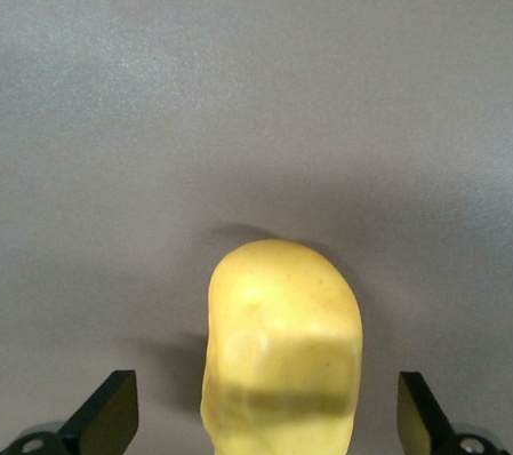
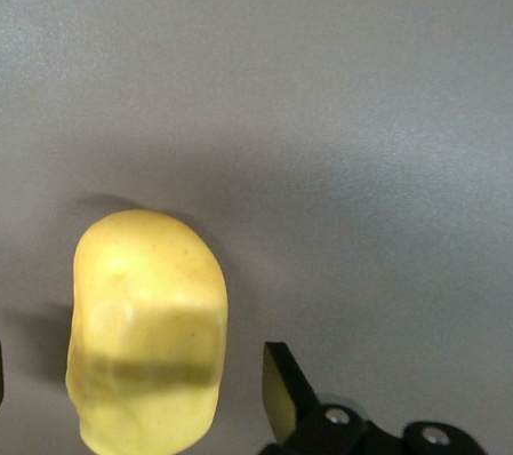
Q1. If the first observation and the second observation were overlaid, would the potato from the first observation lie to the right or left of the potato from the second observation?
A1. right

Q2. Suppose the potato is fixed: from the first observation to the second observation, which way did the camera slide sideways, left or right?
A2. right

